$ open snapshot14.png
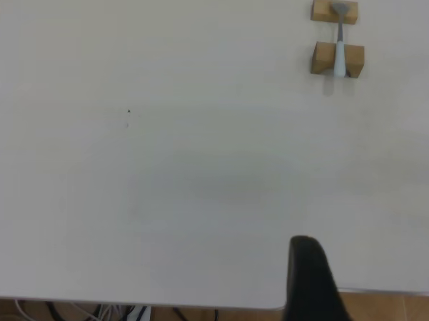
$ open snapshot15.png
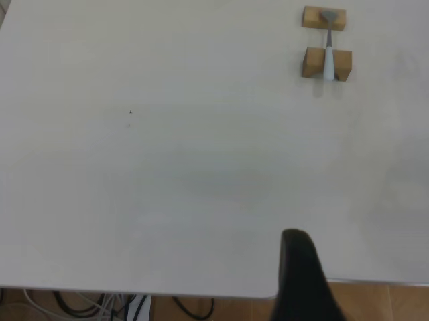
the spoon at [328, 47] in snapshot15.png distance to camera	554 mm.
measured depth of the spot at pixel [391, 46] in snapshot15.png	608 mm.
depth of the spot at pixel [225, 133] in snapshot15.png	545 mm.
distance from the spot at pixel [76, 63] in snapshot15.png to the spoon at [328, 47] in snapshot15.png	354 mm.
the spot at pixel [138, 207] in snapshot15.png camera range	501 mm.
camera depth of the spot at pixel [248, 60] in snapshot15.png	597 mm.
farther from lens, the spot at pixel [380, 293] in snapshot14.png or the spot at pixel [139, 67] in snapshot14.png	The spot at pixel [139, 67] in snapshot14.png.
